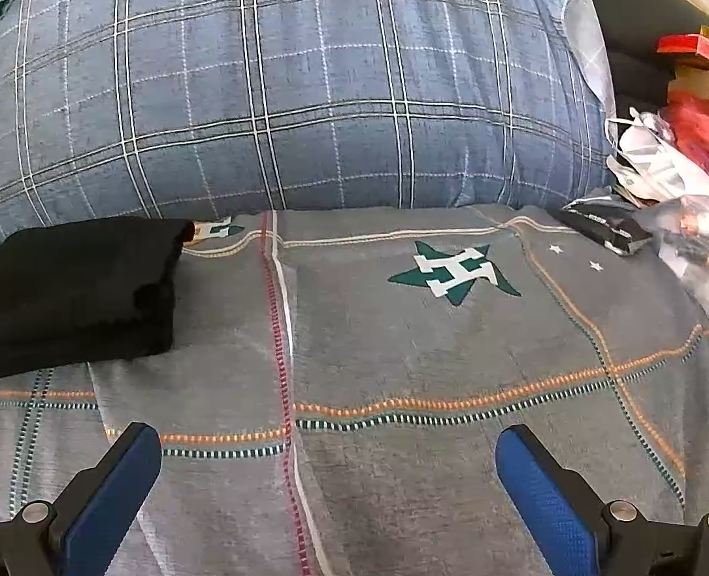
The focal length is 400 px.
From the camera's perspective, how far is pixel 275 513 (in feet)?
0.550

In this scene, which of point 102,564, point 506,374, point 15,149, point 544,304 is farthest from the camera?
point 15,149

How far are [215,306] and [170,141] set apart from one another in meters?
0.239

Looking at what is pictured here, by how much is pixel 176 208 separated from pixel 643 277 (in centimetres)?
51.9

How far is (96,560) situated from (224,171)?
42.7 centimetres

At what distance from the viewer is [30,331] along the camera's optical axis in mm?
191

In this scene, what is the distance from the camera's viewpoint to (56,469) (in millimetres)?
168

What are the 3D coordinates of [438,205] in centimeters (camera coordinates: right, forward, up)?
(10.6, 48.7, 10.3)

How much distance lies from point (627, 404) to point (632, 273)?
17.4 centimetres

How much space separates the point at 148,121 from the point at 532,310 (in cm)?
43.4

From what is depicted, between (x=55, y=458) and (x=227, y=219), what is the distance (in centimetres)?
32.3

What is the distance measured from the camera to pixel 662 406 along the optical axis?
0.688ft

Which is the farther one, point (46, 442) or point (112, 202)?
point (112, 202)

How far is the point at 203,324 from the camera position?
26.8 cm

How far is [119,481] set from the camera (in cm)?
7.3

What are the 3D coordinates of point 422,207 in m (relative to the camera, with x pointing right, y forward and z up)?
(0.084, 0.485, 0.100)

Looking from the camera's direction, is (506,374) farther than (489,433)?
Yes

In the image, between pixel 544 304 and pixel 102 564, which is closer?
pixel 102 564

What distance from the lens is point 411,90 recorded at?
420 millimetres

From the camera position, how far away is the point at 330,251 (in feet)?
1.140

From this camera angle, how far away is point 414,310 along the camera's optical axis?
28.3cm

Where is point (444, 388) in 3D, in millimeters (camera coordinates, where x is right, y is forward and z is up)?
(54, 230, -59)

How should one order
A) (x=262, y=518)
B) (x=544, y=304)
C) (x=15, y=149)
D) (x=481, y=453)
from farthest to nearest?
(x=15, y=149), (x=544, y=304), (x=481, y=453), (x=262, y=518)
